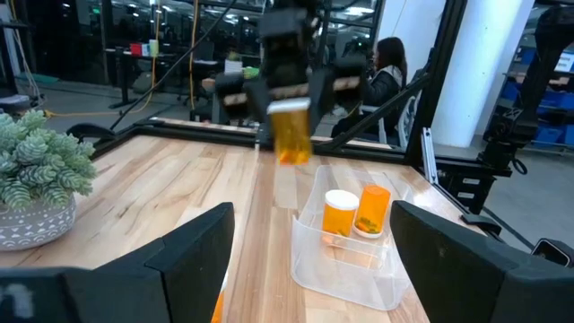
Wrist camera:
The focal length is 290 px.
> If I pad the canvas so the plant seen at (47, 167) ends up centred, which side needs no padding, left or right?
right
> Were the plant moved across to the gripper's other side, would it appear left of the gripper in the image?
no
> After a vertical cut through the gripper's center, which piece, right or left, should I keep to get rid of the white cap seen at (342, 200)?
left
